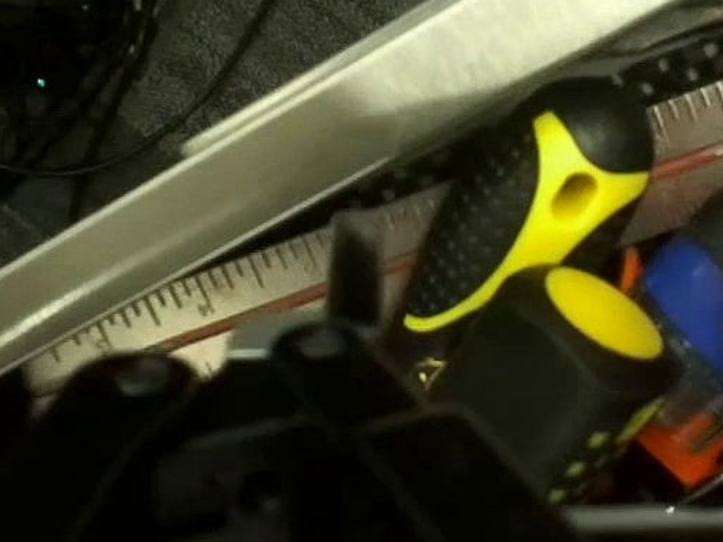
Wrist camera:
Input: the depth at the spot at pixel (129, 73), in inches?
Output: I'd estimate 47.0 in.
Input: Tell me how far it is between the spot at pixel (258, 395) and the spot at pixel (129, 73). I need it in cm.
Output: It comes to 113.1 cm.
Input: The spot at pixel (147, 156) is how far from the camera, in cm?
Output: Depth: 121.6 cm.
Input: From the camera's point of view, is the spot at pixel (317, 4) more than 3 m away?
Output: No.
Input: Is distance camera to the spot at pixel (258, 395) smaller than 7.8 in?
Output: Yes.
